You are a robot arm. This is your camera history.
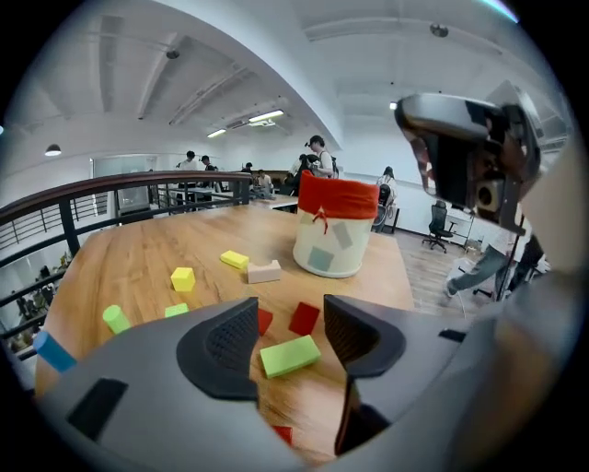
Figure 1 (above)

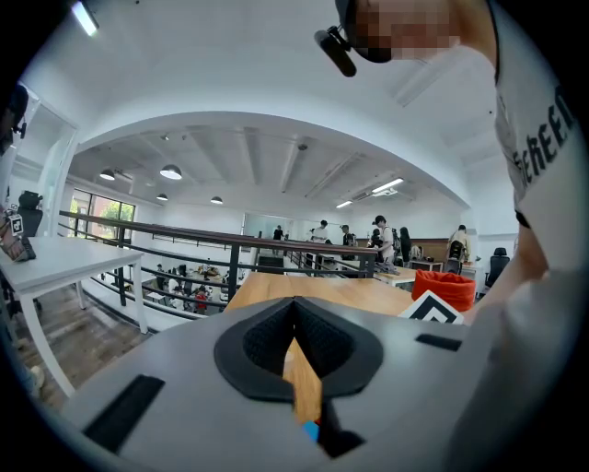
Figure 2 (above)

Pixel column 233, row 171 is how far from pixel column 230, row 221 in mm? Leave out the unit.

2036

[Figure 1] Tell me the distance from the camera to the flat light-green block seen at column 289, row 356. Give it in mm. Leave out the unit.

115

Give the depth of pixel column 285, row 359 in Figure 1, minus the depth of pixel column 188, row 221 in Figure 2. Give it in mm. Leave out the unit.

-4819

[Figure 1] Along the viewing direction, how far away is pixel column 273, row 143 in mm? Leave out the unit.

4610

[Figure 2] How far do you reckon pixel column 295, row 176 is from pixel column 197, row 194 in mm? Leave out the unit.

4139

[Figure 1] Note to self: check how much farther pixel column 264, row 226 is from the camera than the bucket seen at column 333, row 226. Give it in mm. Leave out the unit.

328

